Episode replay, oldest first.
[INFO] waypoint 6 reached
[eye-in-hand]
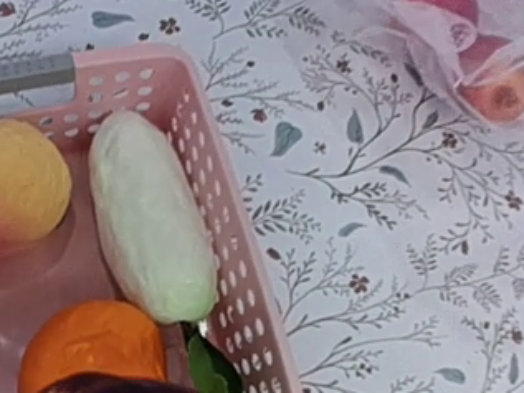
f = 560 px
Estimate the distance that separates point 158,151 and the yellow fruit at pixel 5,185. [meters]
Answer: 0.086
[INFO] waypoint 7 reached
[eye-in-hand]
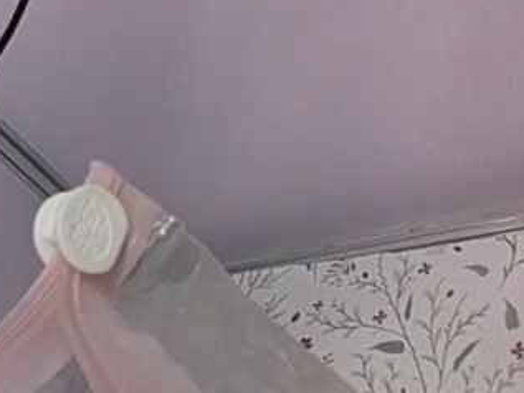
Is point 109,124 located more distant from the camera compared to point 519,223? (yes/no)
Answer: yes
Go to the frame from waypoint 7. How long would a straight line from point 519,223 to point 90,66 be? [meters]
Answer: 0.457
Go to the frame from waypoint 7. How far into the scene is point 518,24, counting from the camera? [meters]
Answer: 0.416
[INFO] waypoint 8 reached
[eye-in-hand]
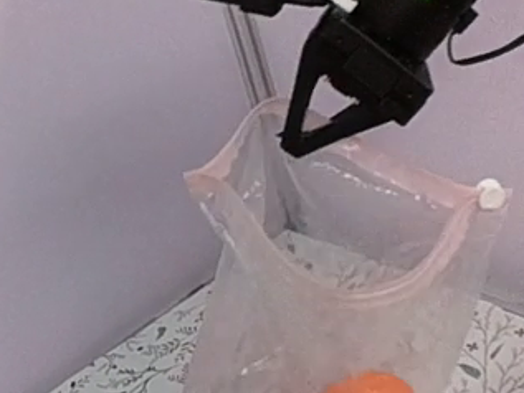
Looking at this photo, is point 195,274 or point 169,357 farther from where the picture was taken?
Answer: point 195,274
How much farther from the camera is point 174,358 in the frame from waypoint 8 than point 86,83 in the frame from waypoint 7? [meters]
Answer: 0.103
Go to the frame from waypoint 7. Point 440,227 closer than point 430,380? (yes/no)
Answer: no
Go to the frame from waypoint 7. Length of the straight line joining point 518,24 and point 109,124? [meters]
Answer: 0.439
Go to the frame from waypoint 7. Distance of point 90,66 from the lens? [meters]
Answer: 0.572
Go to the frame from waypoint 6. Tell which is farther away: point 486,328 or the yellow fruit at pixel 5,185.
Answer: point 486,328
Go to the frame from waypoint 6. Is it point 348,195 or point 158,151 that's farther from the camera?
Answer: point 348,195
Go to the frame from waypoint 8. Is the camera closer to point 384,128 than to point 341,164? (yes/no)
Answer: no
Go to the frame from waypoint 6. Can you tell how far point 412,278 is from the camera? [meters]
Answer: 0.388
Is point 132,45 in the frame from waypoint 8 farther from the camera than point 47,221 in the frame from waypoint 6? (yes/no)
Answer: yes
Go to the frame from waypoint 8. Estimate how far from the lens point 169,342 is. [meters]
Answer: 0.723
